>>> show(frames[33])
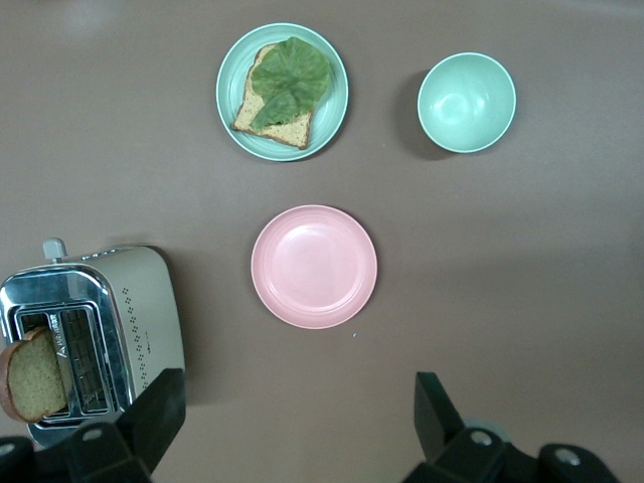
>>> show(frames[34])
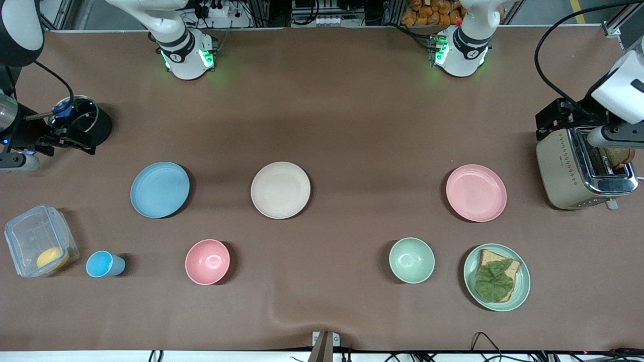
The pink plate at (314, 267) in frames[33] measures 0.203 m across.
